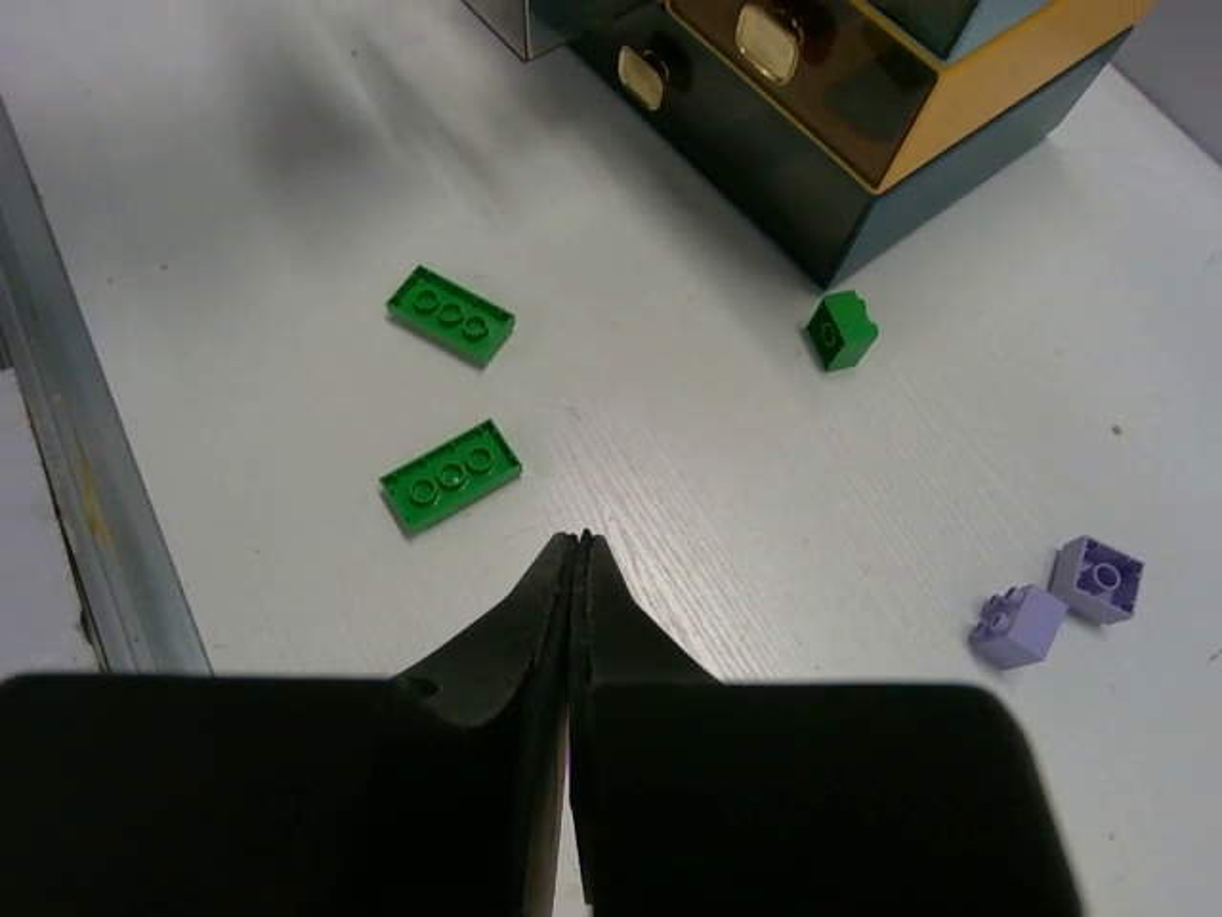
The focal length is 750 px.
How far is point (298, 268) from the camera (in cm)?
42.6
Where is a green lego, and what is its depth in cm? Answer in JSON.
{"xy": [478, 463], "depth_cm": 38.1}
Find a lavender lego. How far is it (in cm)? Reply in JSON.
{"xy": [1020, 621], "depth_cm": 34.3}
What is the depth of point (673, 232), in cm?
45.6
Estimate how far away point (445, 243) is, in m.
0.440
